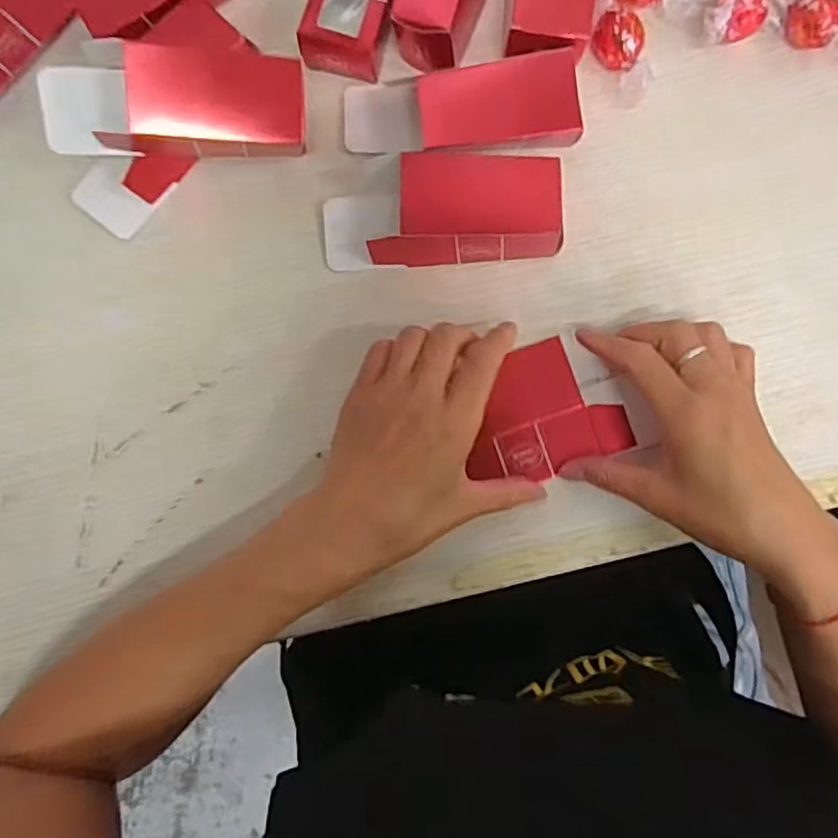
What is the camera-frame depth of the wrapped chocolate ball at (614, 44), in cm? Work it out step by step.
Edge pixels: (617, 8), (617, 72)
Actual size across the line of sight ~ 3.8 cm
Size in the image = 72 - 8 = 64 px
Focal length ~ 660 px
Distance = focal length * actual size / size in the image = 660 * 3.8 / 64 = 39.2 cm
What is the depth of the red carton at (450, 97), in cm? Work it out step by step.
Edge pixels: (341, 121), (580, 95)
Actual size across the line of sight ~ 14.0 cm
Size in the image = sqrt((580 - 341)**2 + (121 - 95)**2) = 240 px
Distance = focal length * actual size / size in the image = 660 * 14.0 / 240 = 38.5 cm
